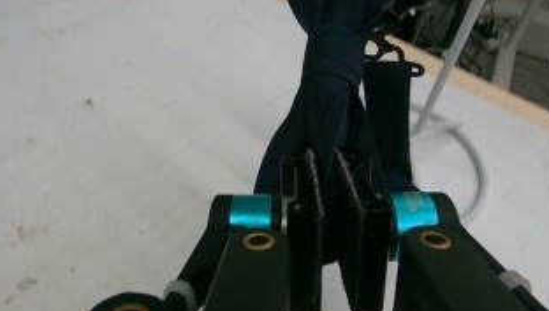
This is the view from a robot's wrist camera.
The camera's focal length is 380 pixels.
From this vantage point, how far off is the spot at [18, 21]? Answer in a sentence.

The spot at [18, 21] appears at a camera distance of 36.7 cm.

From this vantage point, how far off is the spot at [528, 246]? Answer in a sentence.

The spot at [528, 246] appears at a camera distance of 23.2 cm.

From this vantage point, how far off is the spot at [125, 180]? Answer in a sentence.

The spot at [125, 180] appears at a camera distance of 24.4 cm.

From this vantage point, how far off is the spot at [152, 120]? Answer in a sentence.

The spot at [152, 120] appears at a camera distance of 28.4 cm.

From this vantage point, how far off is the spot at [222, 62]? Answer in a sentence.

The spot at [222, 62] appears at a camera distance of 34.4 cm.

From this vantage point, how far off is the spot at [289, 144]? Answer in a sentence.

The spot at [289, 144] appears at a camera distance of 12.1 cm.

